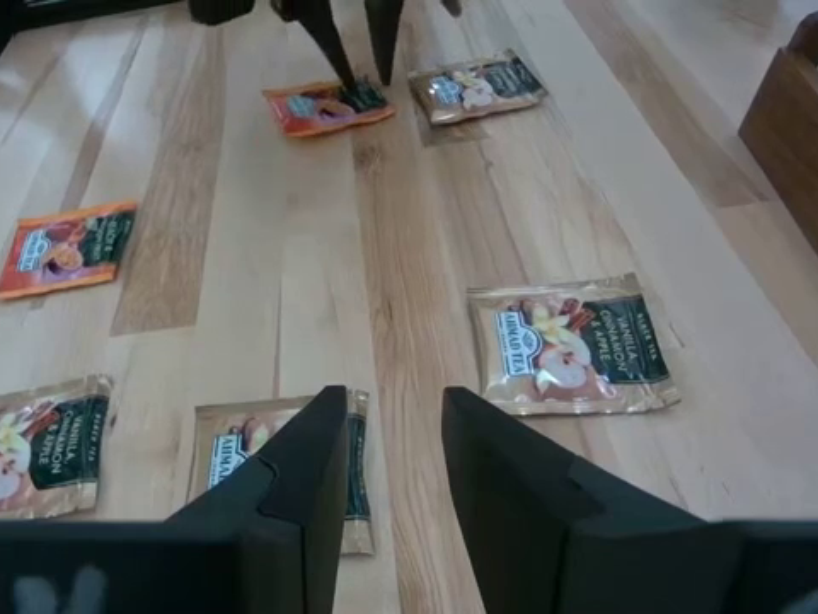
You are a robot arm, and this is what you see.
Distance from the jaw tips to the red packet @ x=65, y=253 along the approach axis, in inches? Format: JSON

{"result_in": 8.4}

I'm trying to aim at the wooden tray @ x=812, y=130 — tell me the sideways and up/down shift. In inches, please. Format: JSON Positive means right and down.

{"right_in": 8.0, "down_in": -1.7}

Distance from the jaw tips to the wooden tray along the approach axis, in inches? Format: JSON

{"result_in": 6.6}

Quick one: lateral offset from the jaws to the red packet @ x=65, y=253, in inches? Format: JSON Count right as positive.

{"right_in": -6.8}

